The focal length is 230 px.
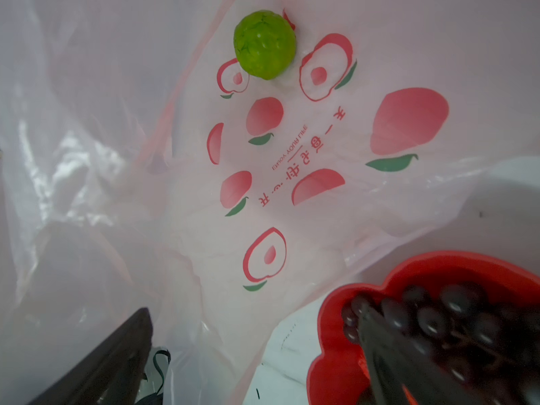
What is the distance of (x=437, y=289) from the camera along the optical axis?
0.169 meters

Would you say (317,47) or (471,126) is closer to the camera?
(471,126)

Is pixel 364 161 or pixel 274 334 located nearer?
pixel 364 161

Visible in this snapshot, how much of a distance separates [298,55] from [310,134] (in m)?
0.091

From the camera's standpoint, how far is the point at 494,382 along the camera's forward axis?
0.131 m

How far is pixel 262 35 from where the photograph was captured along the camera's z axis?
0.230 metres

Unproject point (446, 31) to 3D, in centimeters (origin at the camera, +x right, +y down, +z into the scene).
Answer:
(13.8, -12.6, 18.4)

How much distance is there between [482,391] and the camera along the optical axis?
13.4 centimetres

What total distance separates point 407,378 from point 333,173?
19.7cm

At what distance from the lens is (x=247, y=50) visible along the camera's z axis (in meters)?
0.239

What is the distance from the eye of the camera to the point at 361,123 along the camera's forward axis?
22.9cm

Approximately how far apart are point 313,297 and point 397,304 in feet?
0.409

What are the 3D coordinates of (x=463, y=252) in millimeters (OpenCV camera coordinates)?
(116, 28, 146)

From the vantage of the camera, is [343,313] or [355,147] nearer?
[343,313]

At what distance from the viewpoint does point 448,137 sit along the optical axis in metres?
0.187

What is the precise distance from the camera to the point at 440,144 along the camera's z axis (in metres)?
0.191
